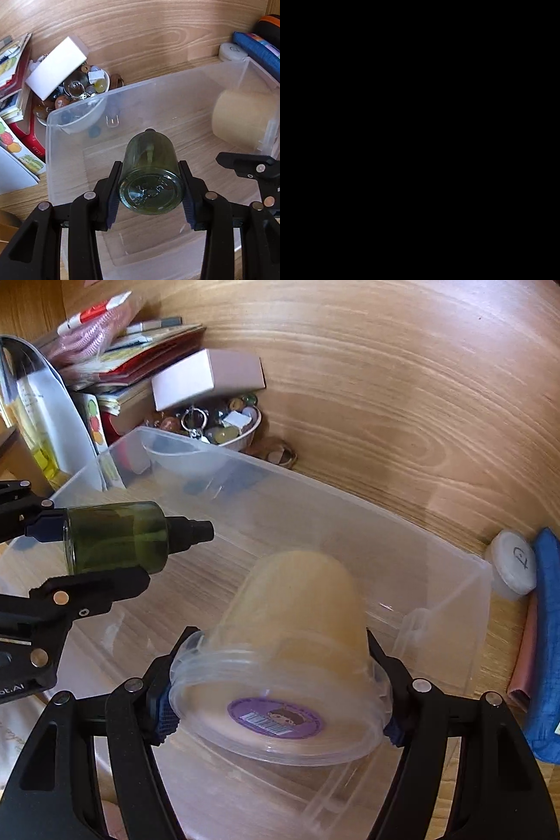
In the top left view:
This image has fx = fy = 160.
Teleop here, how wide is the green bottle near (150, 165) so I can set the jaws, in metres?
Around 0.033 m.
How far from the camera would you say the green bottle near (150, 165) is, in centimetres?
Around 8.2 cm.
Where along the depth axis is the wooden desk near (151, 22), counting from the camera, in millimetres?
Around 212 mm.
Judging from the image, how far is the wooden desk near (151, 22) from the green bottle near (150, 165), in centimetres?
Around 22.3 cm.
